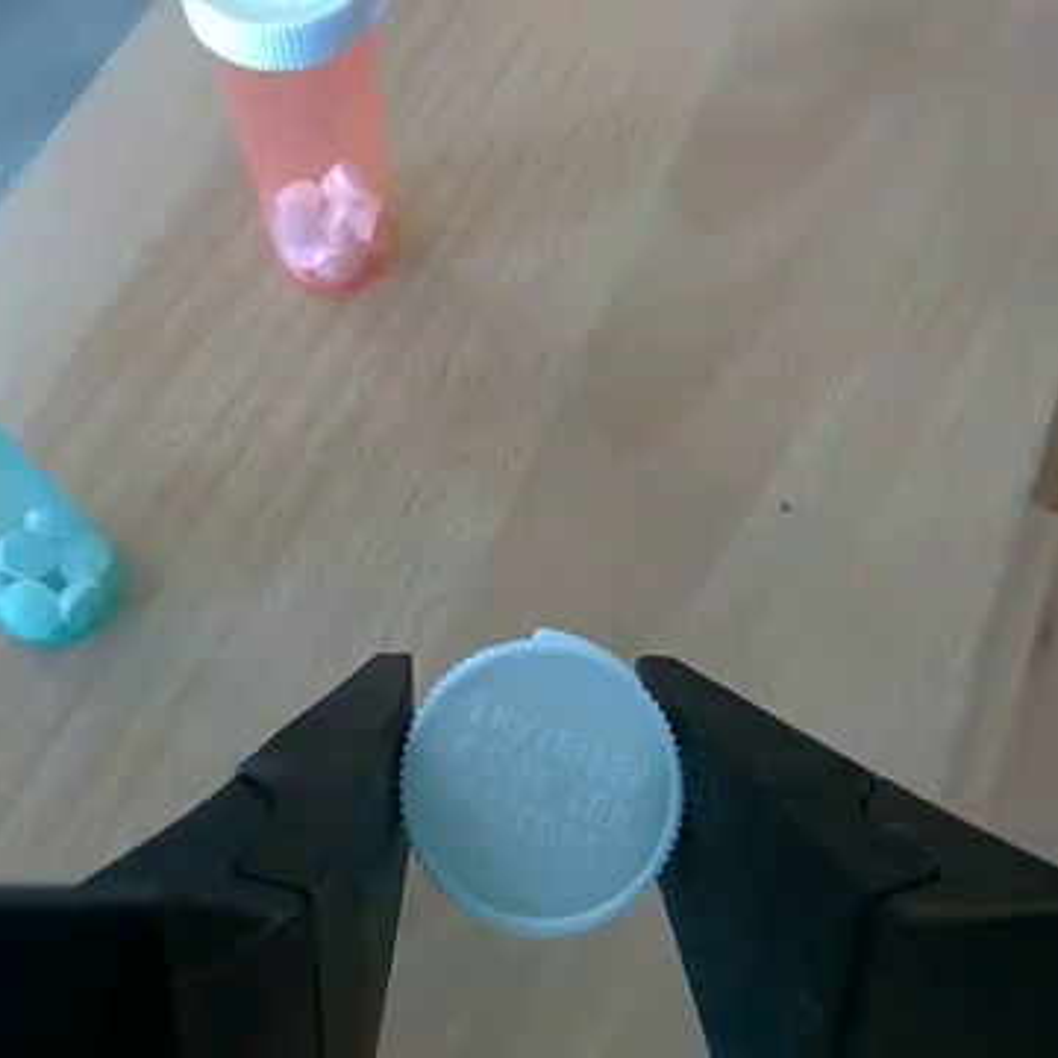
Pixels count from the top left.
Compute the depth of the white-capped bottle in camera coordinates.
0.085 m
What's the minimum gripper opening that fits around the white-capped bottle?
0.026 m
